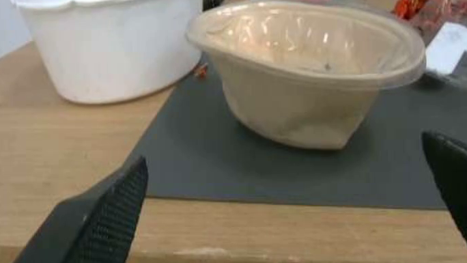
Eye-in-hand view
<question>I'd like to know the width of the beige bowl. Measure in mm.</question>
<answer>144 mm</answer>
